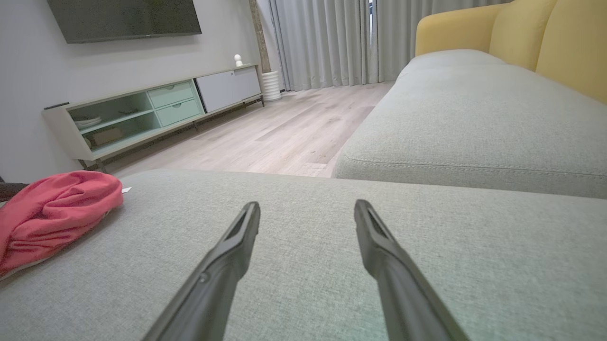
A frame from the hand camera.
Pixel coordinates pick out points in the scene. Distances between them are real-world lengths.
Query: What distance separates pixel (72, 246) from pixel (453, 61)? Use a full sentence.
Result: A string stretched from pixel (72, 246) to pixel (453, 61) would measure 1.75 metres.
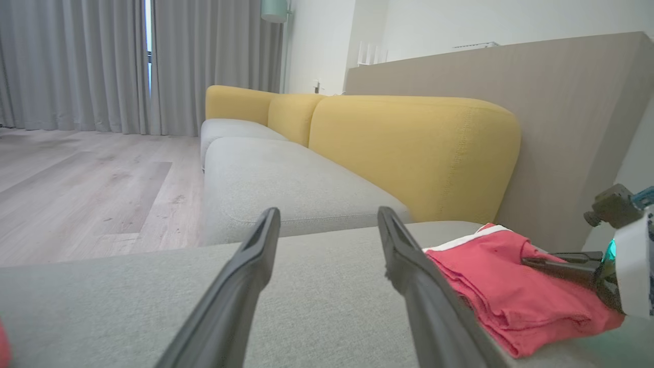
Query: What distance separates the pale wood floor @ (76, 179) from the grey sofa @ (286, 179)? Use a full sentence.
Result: A string stretched from the pale wood floor @ (76, 179) to the grey sofa @ (286, 179) would measure 1.50 metres.
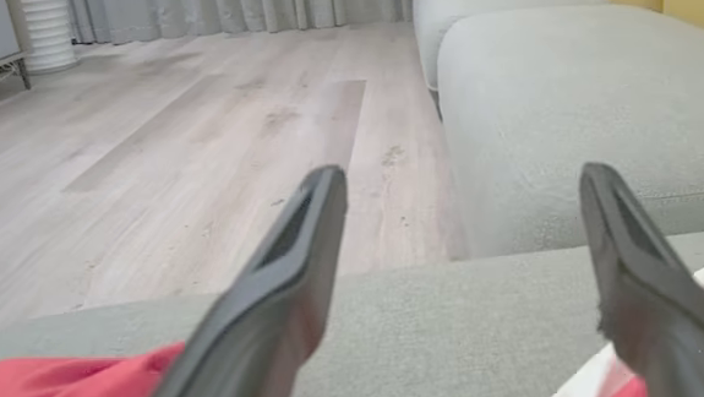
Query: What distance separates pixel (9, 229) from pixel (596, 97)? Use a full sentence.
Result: A string stretched from pixel (9, 229) to pixel (596, 97) would measure 1.30 metres.
